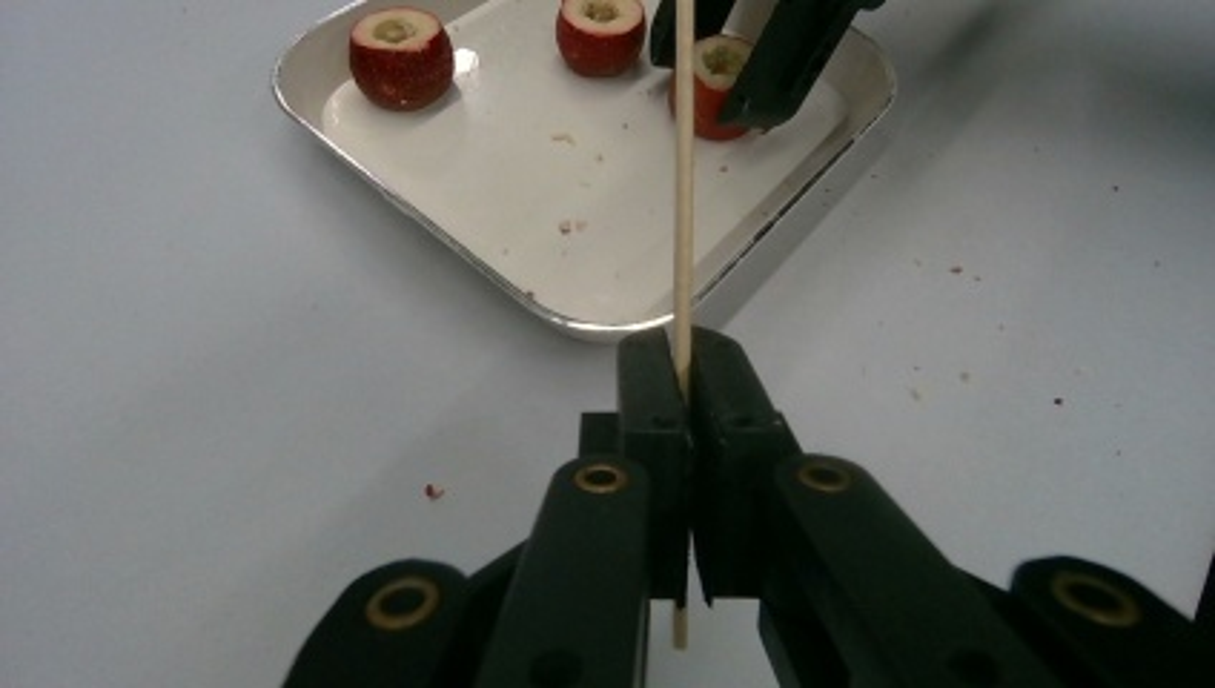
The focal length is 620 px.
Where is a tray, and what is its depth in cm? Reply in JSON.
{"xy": [528, 164], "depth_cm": 18.6}
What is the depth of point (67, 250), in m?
0.17
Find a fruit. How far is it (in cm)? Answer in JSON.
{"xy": [402, 61], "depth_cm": 18.0}
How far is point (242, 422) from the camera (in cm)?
14.4
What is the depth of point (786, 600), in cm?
6.9
